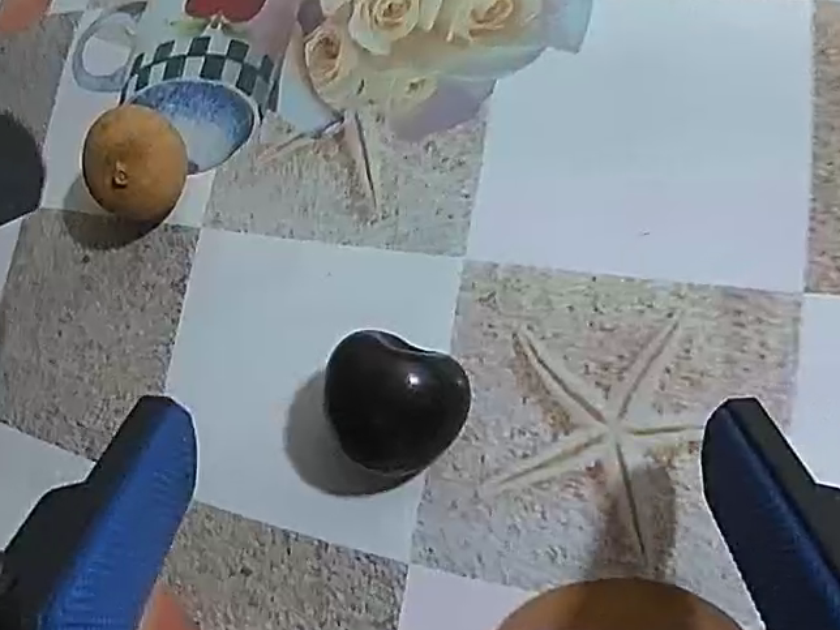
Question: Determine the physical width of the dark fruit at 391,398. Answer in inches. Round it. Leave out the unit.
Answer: 1

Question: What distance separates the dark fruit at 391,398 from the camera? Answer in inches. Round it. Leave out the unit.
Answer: 5

